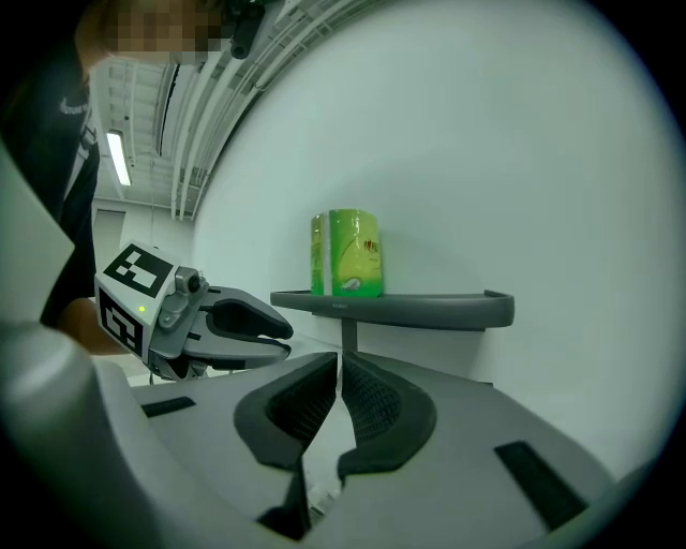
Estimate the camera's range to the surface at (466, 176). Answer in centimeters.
15.8 centimeters from the camera.

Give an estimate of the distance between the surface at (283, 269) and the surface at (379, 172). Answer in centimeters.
Just about 29.5 centimeters.

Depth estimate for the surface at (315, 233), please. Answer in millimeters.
192 millimeters or so.

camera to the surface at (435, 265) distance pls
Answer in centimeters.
Estimated at 18.5 centimeters.

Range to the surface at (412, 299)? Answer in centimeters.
11.7 centimeters from the camera.

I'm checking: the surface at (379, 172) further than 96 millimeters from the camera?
yes

